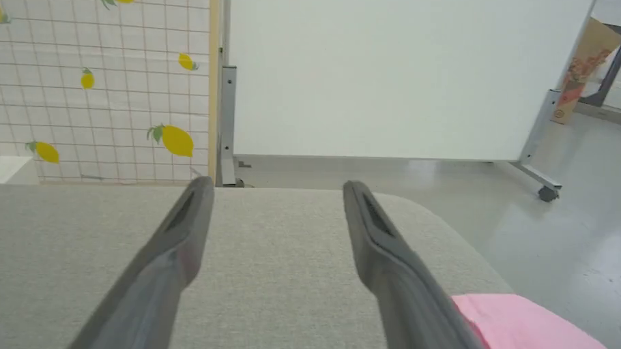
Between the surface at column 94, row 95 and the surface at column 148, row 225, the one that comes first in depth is the surface at column 148, row 225.
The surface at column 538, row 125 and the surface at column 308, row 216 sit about 1197 mm from each other.
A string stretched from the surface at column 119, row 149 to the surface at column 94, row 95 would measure 151 mm.
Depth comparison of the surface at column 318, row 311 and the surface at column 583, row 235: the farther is the surface at column 583, row 235.
